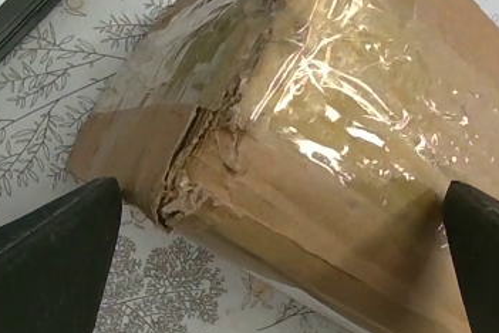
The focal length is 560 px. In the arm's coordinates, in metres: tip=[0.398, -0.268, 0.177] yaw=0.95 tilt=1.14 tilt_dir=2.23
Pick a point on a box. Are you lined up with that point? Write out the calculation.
Box: at (293, 123)
Going straight down, the gripper lands at: (282, 195)
Offset right in the picture ≈ -0.012 m
Offset up in the picture ≈ 0.015 m
Picture right, in the arm's axes = (cos(yaw), sin(yaw)) = (cos(0.95), sin(0.95)) = (0.582, 0.813)
Picture up, in the arm's axes = (-sin(yaw), cos(yaw)) = (-0.813, 0.582)
Move = offset right × picture right + offset up × picture up = -0.012 × (0.582, 0.813) + 0.015 × (-0.813, 0.582) = (-0.019, -0.001) m
Goal = tip + move = (0.398, -0.268) + (-0.019, -0.001) = (0.379, -0.269) m
Distance to move = √((-0.019)² + (-0.001)²) = 0.019 m
Lined up (within 0.02 m)? 0.019 < 0.02, so yes
